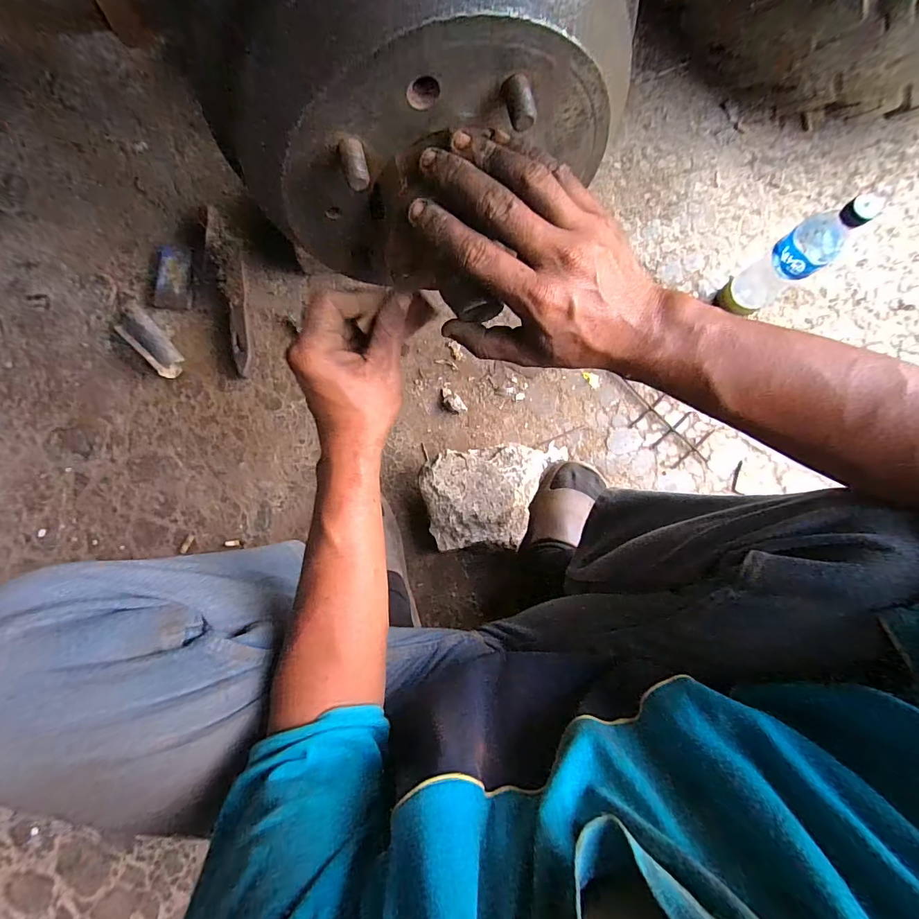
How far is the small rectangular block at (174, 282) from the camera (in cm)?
70.2
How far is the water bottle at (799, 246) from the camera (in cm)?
61.2
